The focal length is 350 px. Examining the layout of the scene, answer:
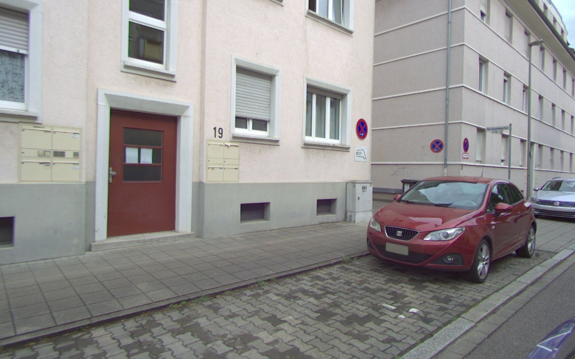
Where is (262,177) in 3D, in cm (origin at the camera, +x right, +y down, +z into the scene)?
(-56, -5, 765)

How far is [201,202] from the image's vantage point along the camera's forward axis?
670 cm

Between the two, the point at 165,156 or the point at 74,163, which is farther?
the point at 165,156

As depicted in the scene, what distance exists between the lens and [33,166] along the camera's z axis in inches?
187

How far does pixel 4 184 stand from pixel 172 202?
2.66m

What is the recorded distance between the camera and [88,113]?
5.34m

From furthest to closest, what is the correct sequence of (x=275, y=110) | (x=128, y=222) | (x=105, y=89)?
(x=275, y=110) → (x=128, y=222) → (x=105, y=89)

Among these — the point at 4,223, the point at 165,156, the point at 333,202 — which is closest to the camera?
the point at 4,223

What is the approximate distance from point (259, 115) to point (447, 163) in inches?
390

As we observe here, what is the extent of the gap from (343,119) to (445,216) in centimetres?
533

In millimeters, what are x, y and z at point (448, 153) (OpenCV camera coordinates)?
(6573, -1023, 14689)

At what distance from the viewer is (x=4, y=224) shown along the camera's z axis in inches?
182

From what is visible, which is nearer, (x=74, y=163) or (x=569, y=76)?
(x=74, y=163)

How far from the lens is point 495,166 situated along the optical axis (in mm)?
17081

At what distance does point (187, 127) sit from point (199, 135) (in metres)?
0.29

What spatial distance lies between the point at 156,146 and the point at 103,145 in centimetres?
100

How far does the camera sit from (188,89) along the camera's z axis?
6529mm

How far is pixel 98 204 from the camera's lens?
545cm

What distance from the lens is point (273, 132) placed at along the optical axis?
7.94 metres

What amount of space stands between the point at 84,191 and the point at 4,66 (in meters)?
1.98

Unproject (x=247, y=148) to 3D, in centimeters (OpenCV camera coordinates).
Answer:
(-85, -64, 737)

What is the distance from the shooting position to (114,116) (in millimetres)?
5771

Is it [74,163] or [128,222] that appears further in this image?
[128,222]
